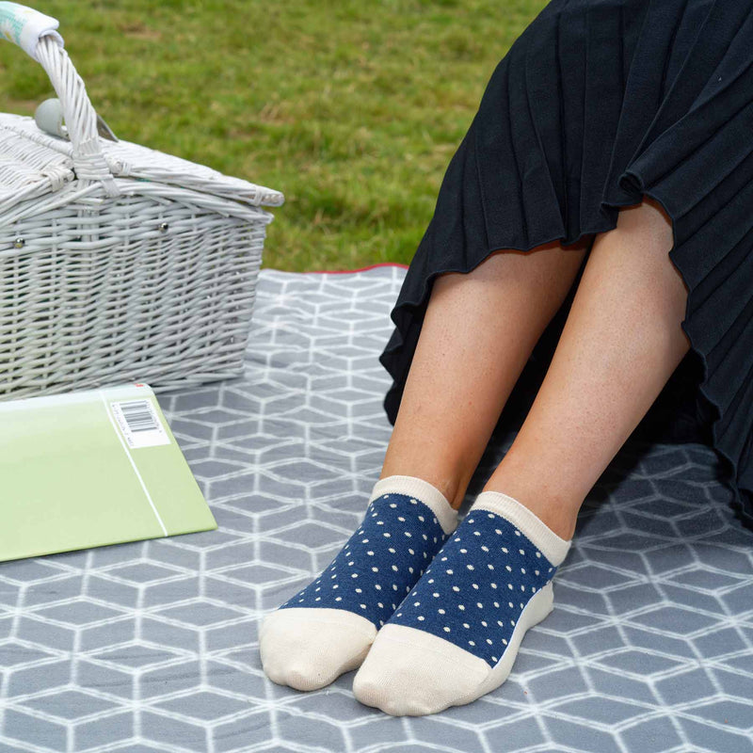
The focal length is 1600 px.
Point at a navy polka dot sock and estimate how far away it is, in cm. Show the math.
Location: (466, 612)
Edge pixels: (387, 712), (539, 520)
Size in pixels = √((539 - 387)² + (712 - 520)²) = 245 px
Physical size ≈ 17.5 cm
Depth = focal length · physical size / size in pixels = 1600 · 17.5 / 245 = 114.3 cm
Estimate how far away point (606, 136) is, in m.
1.240
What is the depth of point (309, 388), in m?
1.609
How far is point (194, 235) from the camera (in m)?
1.524
